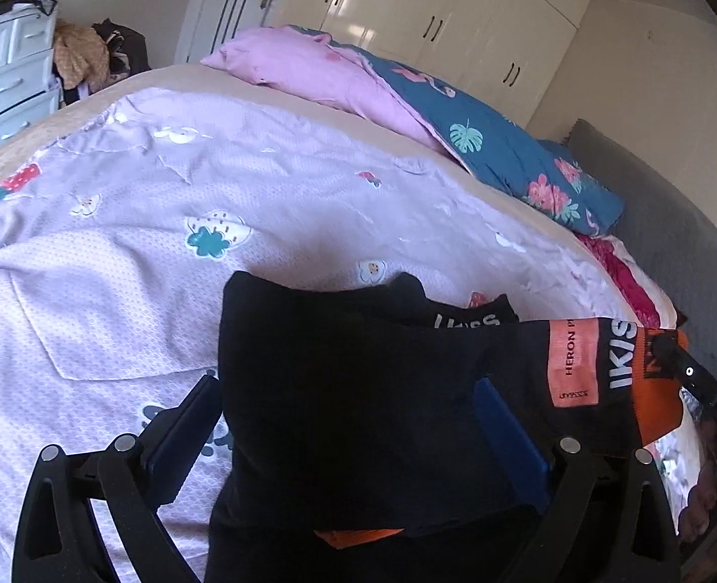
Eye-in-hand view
Find the lilac quilt and give the pixel. Write none for anything that's not in the picture.
Answer:
(x=121, y=276)
What's the distance between the spot at pixel (x=252, y=551) and the spot at pixel (x=427, y=142)?
Answer:
About 105.2cm
Which of these is closer to the viewer: the spot at pixel (x=570, y=230) or the spot at pixel (x=466, y=59)?
Answer:
The spot at pixel (x=570, y=230)
Where in the image do you see a black garment, and how far from the camera (in cm)? Write none for anything that's not in the picture.
Answer:
(x=346, y=376), 18.3cm
